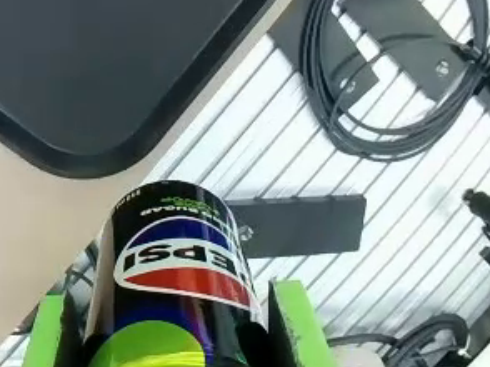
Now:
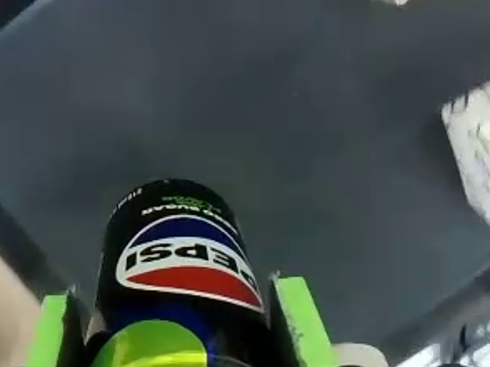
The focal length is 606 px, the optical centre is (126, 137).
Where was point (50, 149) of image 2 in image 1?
out of view
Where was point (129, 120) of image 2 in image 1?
out of view
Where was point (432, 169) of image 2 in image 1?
out of view
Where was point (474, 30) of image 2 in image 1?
out of view
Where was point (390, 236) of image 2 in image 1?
out of view
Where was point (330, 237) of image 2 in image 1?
out of view
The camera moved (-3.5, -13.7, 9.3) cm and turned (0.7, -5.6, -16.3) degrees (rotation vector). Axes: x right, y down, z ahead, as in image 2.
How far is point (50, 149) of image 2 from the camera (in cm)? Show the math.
In image 1: out of view, so can't triangulate
Estimated depth ≈ 27.6 cm
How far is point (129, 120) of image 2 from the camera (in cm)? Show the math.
In image 1: out of view, so can't triangulate
Estimated depth ≈ 26.8 cm
